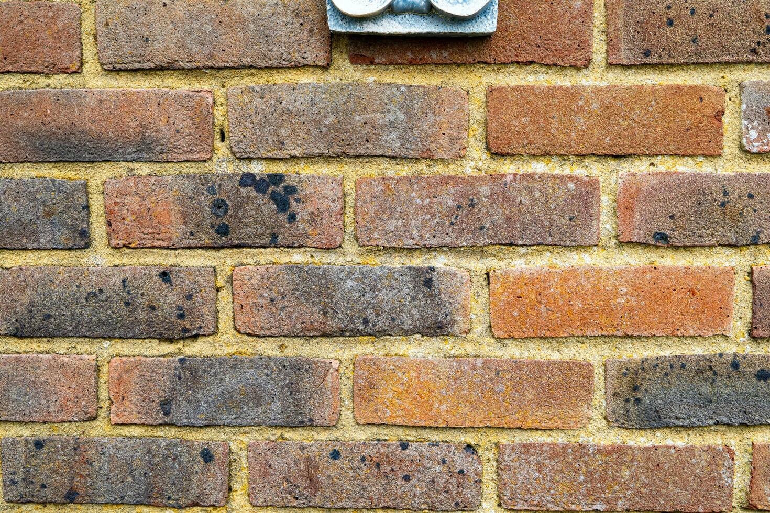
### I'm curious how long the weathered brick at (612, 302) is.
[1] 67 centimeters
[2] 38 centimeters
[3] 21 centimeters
[3]

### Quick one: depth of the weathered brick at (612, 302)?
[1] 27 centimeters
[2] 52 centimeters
[2]

